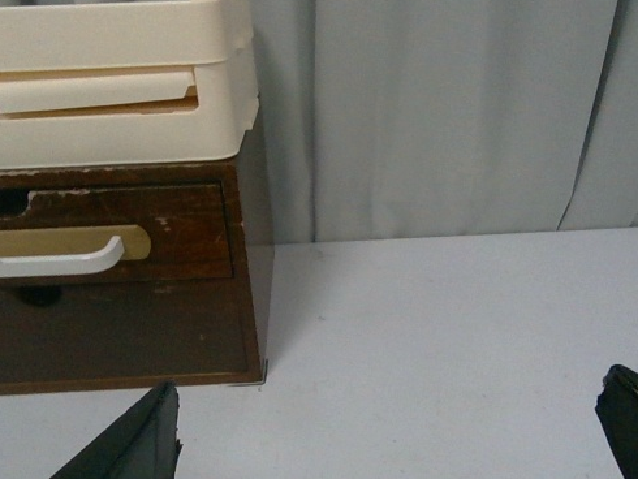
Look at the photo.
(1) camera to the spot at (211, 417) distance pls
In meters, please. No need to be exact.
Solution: about 0.44 m
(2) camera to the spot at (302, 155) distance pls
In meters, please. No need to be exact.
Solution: about 0.64 m
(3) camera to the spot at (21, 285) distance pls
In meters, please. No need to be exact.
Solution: about 0.41 m
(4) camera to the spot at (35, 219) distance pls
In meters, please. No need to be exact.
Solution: about 0.39 m
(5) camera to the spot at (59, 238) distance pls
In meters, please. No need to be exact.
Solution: about 0.40 m
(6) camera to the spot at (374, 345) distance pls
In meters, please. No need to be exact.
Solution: about 0.52 m
